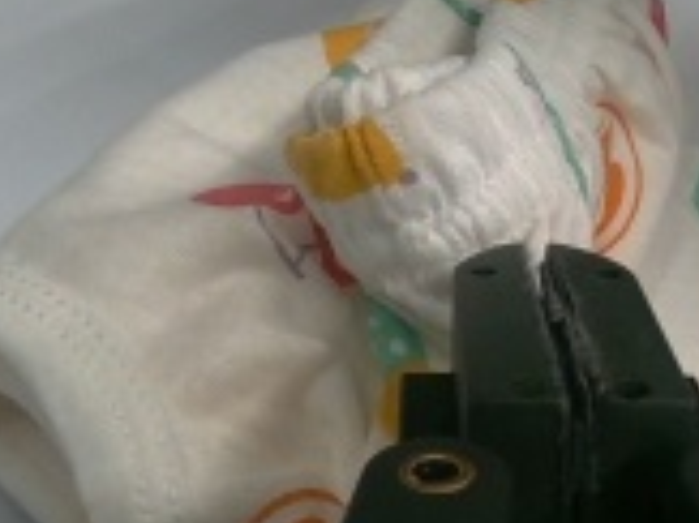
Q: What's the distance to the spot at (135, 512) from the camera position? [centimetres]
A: Estimated at 8.5 centimetres.
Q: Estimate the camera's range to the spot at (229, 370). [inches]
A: I'd say 3.8 inches.
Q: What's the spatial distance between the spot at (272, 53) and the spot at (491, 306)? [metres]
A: Best guess: 0.082 metres.
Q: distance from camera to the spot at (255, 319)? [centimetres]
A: Estimated at 10.0 centimetres.
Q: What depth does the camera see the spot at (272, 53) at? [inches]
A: Roughly 6.3 inches from the viewpoint.
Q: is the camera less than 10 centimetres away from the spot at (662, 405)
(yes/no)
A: yes
